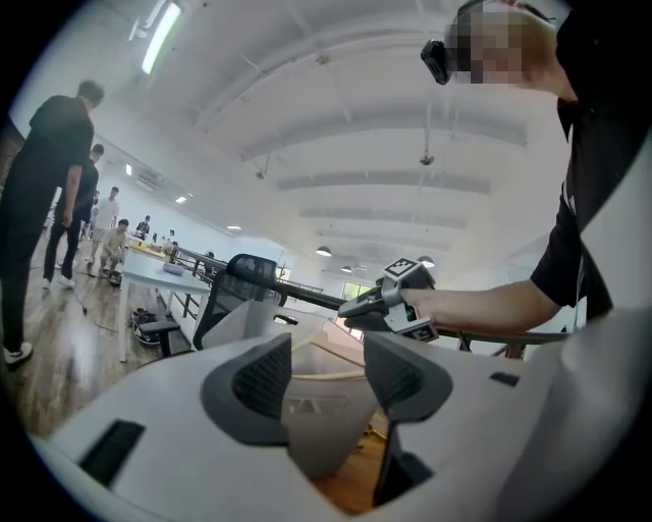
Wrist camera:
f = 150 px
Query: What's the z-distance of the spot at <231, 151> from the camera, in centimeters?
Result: 289.1 centimeters
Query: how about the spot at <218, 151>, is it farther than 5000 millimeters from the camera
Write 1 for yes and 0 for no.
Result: 0
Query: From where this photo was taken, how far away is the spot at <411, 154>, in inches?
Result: 90.2 inches
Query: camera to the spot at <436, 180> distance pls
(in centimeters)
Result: 262.6 centimeters
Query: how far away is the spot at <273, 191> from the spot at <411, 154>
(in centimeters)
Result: 380.8 centimeters
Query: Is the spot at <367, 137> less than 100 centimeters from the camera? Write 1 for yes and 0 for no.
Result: 0
